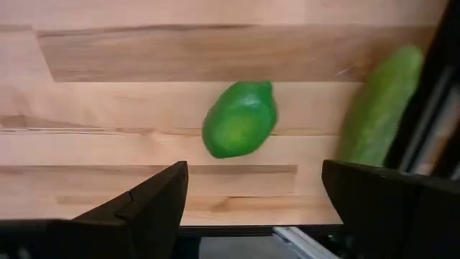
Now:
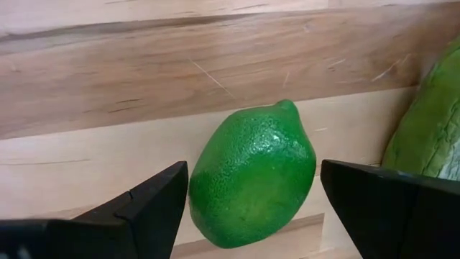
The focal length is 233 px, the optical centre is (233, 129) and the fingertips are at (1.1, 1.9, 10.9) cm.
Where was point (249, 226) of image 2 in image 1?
[230, 144]
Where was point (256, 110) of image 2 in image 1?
[247, 82]
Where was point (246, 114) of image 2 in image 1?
[242, 83]
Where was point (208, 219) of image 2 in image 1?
[209, 134]
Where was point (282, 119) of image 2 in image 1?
[260, 90]
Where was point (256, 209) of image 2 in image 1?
[235, 135]
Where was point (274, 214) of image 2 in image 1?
[245, 140]
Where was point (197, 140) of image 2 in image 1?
[214, 97]
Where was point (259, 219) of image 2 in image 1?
[236, 141]
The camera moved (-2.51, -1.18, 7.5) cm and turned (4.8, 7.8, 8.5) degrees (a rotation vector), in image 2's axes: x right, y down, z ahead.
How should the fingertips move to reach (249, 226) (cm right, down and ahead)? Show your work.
Match in image 1: (230, 144)
Lens distortion: small
With the camera's turn undone = (230, 144) rotated by (-4.8, -7.8, -8.5) degrees = (202, 167)
Disparity in y = 167 - 226 = -59 px
Pixels from centre = 167 - 129 = 38 px
Depth = (focal length * move down - pixels from centre * move ahead) / disparity = (233 * (-1.18) - 38 * 7.5) / (-59) = (-274.94 - 285) / (-59) = -559.94 / (-59) = 9.5 cm
Right of the camera = (x - centre x) * depth / focal length = (249 - 233) * 9.5 / 233 = 0.7 cm
Down from the camera = (y - centre y) * depth / focal length = (226 - 129) * 9.5 / 233 = 4.0 cm
From the fingertips = (right, down, depth) - fingertips = (0.7, 4.0, 9.5) - (1.1, 1.9, 10.9) = (-0.4, 2.1, -1.4) cm
Between the fingers? maybe
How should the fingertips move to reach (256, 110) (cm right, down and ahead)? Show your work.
Match in image 1: (247, 82)
Lens distortion: small
With the camera's turn undone = (247, 82) rotated by (-4.8, -7.8, -8.5) degrees = (210, 103)
Disparity in x = 210 - 256 = -46 px
Pixels from centre = 210 - 233 = -23 px
Depth = (focal length * move right - pixels from centre * move ahead) / disparity = (233 * (-2.51) - (-23) * 7.5) / (-46) = (-584.83 - (-172.5)) / (-46) = -412.33 / (-46) = 9.0 cm
Right of the camera = (x - centre x) * depth / focal length = (256 - 233) * 9.0 / 233 = 0.9 cm
Down from the camera = (y - centre y) * depth / focal length = (110 - 129) * 9.0 / 233 = -0.7 cm
From the fingertips = (right, down, depth) - fingertips = (0.9, -0.7, 9.0) - (1.1, 1.9, 10.9) = (-0.2, -2.6, -1.9) cm
Between the fingers? no
